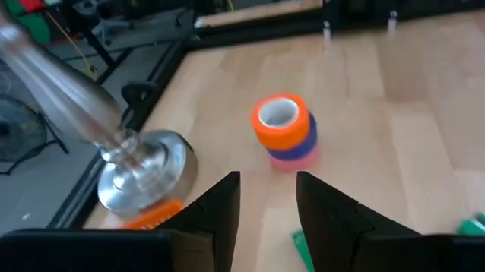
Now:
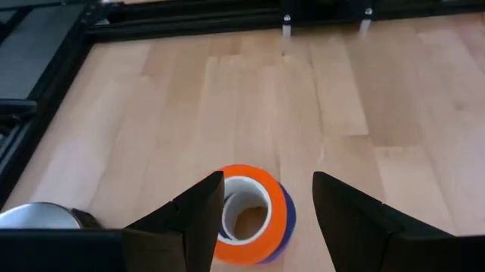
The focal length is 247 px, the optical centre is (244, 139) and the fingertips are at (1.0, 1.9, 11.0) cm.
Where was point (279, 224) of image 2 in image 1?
[302, 121]
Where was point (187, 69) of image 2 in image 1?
[251, 63]
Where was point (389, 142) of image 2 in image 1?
[400, 100]
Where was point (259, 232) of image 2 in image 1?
[290, 125]
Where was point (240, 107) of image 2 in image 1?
[287, 84]
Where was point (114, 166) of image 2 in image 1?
[200, 119]
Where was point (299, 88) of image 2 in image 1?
[333, 70]
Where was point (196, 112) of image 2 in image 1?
[255, 89]
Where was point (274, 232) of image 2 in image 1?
[299, 127]
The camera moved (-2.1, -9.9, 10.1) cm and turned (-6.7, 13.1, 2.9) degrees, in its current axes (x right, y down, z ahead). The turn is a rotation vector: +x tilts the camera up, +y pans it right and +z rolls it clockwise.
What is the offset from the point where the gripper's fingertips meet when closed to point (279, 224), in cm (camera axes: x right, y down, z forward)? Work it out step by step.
Match in image 1: (302, 121)
Lens distortion: small
Corrected for the turn = (302, 121) rotated by (6.7, -13.1, -2.9) degrees = (243, 91)
Parallax in y = 91 - 224 = -133 px
Pixels from centre = 91 - 139 = -48 px
Depth = (focal length × move down - pixels from centre × move ahead) / parallax = (247 × (-9.9) - (-48) × 10.1) / (-133) = (-2445.3 - (-484.8)) / (-133) = -1960.5 / (-133) = 14.7 cm
Right of the camera = (x - centre x) × depth / focal length = (279 - 244) × 14.7 / 247 = 2.1 cm
Down from the camera = (y - centre y) × depth / focal length = (224 - 139) × 14.7 / 247 = 5.1 cm
From the fingertips = (right, down, depth) - fingertips = (2.1, 5.1, 14.7) - (1.0, 1.9, 11.0) = (1.1, 3.2, 3.7) cm
Would closing now pinch that exact spot? no
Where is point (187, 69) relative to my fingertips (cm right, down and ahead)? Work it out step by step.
Match in image 1: (251, 63)
Lens distortion: small
Corrected for the turn = (251, 63) rotated by (6.7, -13.1, -2.9) degrees = (188, 29)
Parallax in y = 29 - 69 = -40 px
Pixels from centre = 29 - 139 = -110 px
Depth = (focal length × move down - pixels from centre × move ahead) / parallax = (247 × (-9.9) - (-110) × 10.1) / (-40) = (-2445.3 - (-1111)) / (-40) = -1334.3 / (-40) = 33.4 cm
Right of the camera = (x - centre x) × depth / focal length = (187 - 244) × 33.4 / 247 = -7.7 cm
Down from the camera = (y - centre y) × depth / focal length = (69 - 139) × 33.4 / 247 = -9.5 cm
From the fingertips = (right, down, depth) - fingertips = (-7.7, -9.5, 33.4) - (1.0, 1.9, 11.0) = (-8.7, -11.4, 22.4) cm
Would closing now pinch that exact spot? no
